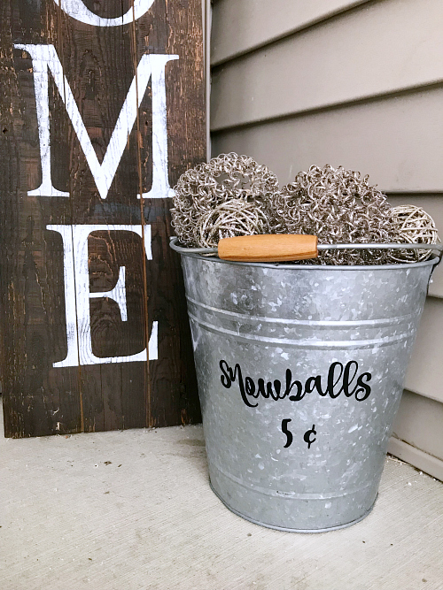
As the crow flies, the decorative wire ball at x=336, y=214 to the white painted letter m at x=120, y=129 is 345 millimeters.
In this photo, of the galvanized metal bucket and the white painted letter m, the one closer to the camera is the galvanized metal bucket.
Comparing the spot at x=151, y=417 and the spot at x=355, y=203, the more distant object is the spot at x=151, y=417.
